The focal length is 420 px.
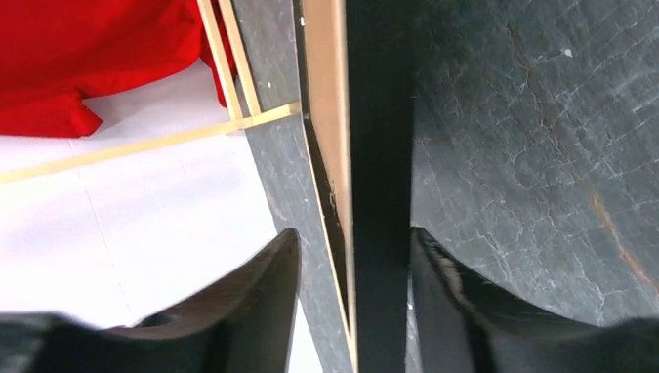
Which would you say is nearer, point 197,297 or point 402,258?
point 197,297

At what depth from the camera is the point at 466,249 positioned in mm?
328

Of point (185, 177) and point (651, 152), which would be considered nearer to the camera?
point (651, 152)

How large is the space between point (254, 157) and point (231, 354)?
0.63m

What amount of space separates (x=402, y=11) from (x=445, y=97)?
0.21 m

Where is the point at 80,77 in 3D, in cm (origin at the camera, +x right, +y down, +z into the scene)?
(-32.9, -14.5, 58.0)

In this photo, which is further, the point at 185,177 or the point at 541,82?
the point at 185,177

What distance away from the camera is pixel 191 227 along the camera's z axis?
2.197ft

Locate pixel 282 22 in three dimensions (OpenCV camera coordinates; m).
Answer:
(-0.051, -0.182, 0.472)

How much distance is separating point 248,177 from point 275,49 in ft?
0.85

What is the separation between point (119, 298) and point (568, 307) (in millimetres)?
587

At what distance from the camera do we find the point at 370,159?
0.12 metres

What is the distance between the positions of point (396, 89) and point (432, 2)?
0.671 ft

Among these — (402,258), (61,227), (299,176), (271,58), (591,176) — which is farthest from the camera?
(61,227)

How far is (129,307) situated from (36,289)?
0.379 ft

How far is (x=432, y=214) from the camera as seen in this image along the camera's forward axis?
35.0 centimetres

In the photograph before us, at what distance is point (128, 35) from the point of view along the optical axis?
0.59m

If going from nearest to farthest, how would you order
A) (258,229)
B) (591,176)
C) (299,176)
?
(591,176) < (299,176) < (258,229)

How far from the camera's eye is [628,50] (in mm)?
190

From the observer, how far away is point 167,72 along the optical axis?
60.8 centimetres

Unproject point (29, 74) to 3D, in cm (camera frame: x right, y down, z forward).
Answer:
(-37.8, -14.2, 55.6)

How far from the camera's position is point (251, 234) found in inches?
27.78

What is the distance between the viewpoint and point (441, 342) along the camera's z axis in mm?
92
